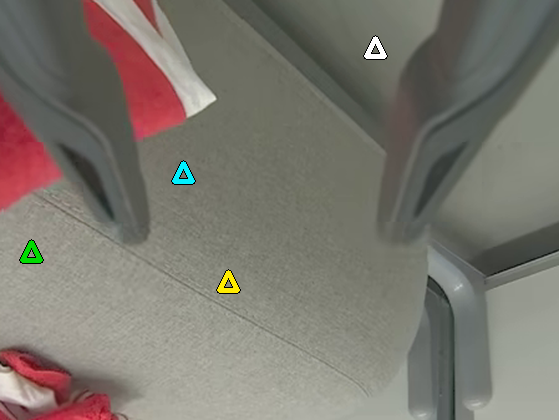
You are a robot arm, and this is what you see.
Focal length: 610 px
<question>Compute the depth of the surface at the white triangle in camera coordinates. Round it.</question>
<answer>64 centimetres</answer>
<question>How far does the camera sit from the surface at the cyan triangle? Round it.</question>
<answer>38 centimetres</answer>
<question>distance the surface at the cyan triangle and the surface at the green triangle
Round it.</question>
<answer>10 centimetres</answer>
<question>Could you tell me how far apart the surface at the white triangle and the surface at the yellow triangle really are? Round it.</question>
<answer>34 centimetres</answer>
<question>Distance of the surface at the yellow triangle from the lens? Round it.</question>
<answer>40 centimetres</answer>
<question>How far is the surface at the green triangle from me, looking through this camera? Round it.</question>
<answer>35 centimetres</answer>
